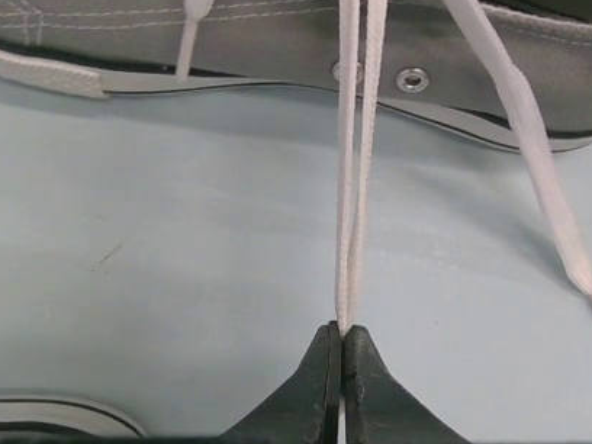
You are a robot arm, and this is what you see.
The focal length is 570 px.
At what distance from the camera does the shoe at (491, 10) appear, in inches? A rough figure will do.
I'd say 6 inches.
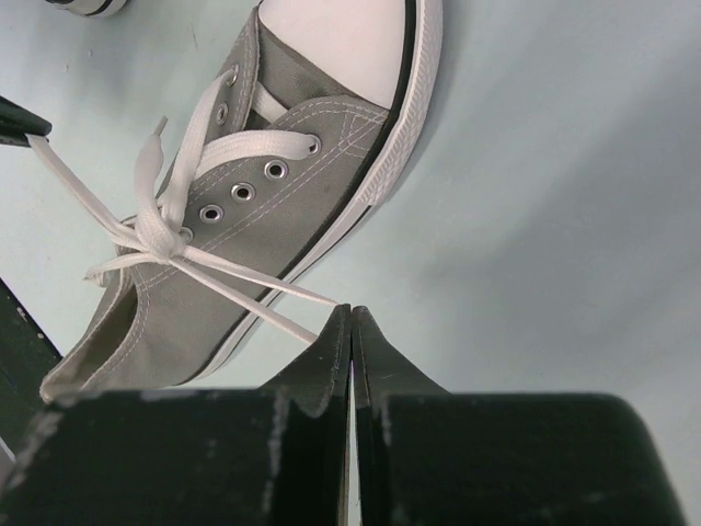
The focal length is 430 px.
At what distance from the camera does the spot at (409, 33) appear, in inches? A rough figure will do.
I'd say 6 inches.
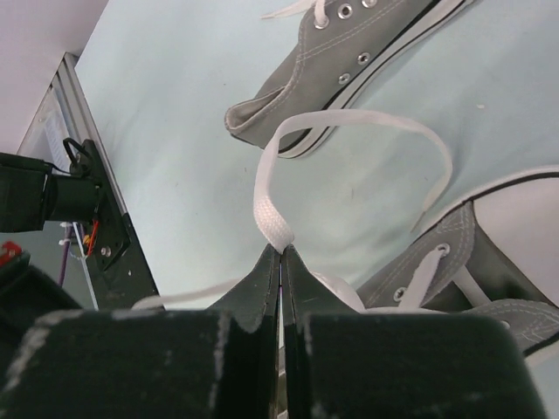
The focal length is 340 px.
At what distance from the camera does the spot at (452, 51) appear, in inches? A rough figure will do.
I'd say 9 inches.
